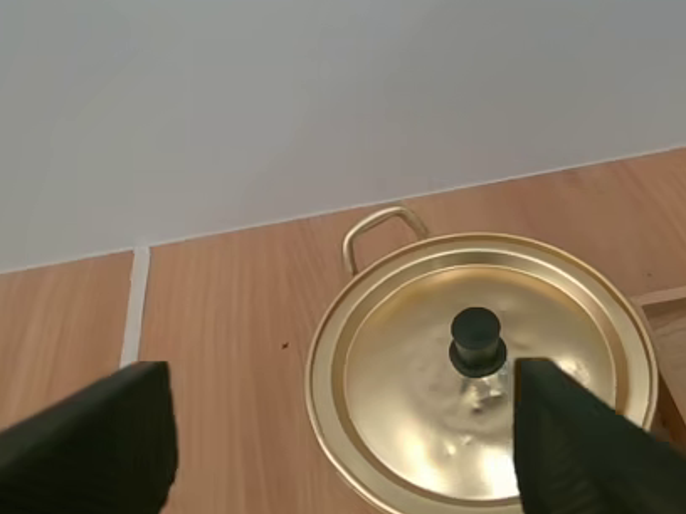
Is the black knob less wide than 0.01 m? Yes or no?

no

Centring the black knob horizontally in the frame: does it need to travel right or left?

left

